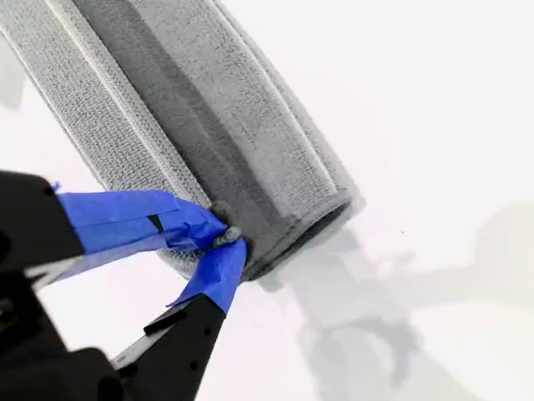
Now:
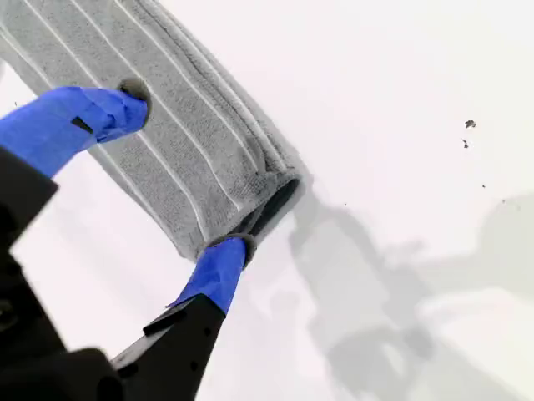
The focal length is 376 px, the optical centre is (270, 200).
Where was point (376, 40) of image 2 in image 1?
[456, 50]
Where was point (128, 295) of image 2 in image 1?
[138, 301]
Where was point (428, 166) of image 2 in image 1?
[502, 200]
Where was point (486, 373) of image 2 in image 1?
out of view
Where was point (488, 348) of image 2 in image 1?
out of view
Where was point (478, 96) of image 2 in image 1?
out of view
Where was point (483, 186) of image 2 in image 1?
out of view
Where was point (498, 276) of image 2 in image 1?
out of view
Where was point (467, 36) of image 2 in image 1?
out of view
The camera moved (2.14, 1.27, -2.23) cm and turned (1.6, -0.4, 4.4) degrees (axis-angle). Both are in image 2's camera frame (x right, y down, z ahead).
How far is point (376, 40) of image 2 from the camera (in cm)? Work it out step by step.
In image 1: (456, 50)
Lens distortion: small
With the camera's turn undone = (456, 50) rotated by (-1.6, 0.4, -4.4) degrees = (446, 48)
Disparity in x = 446 - 376 = 70 px
Pixels from centre = 446 - 270 = 176 px
Depth = (focal length × move right - pixels from centre × move ahead) / disparity = (376 × 2.14 - 176 × (-2.23)) / 70 = (804.64 - (-392.48)) / 70 = 1197.12 / 70 = 17.1 cm
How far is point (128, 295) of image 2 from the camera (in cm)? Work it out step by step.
In image 1: (138, 301)
Lens distortion: small
With the camera's turn undone = (138, 301) rotated by (-1.6, 0.4, -4.4) degrees = (148, 322)
Disparity in y = 322 - 295 = 27 px
Pixels from centre = 322 - 200 = 122 px
Depth = (focal length × move down - pixels from centre × move ahead) / disparity = (376 × 1.27 - 122 × (-2.23)) / 27 = (477.52 - (-272.06)) / 27 = 749.58 / 27 = 27.8 cm
